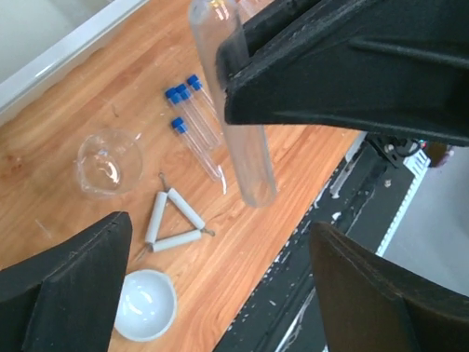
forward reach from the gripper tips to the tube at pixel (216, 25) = 11 mm
